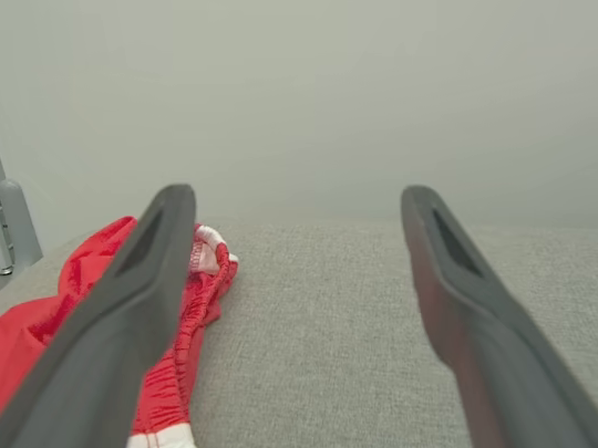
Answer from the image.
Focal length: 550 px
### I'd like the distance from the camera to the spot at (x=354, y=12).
61.9 centimeters

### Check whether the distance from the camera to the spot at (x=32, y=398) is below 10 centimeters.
yes

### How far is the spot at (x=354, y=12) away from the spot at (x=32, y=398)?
62.3 centimeters

